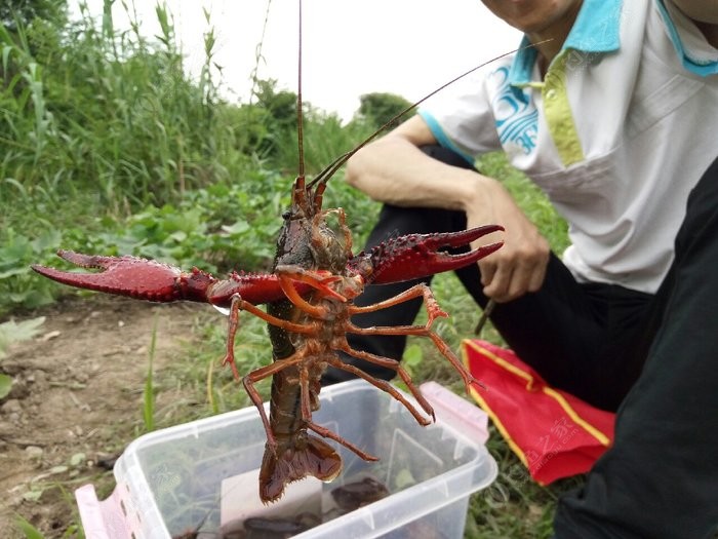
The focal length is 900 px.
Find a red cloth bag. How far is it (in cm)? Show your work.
Pixel: (537, 415)
Opposite edges: (462, 347), (593, 462)
Size in pixels = sqrt((593 - 462)^2 + (462 - 347)^2) = 174 px
Actual size ≈ 15.0 cm
Depth = focal length * actual size / size in pixels = 900 * 15.0 / 174 = 77.6 cm
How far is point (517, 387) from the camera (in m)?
0.82
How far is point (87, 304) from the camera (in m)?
0.97
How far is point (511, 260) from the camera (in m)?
0.70
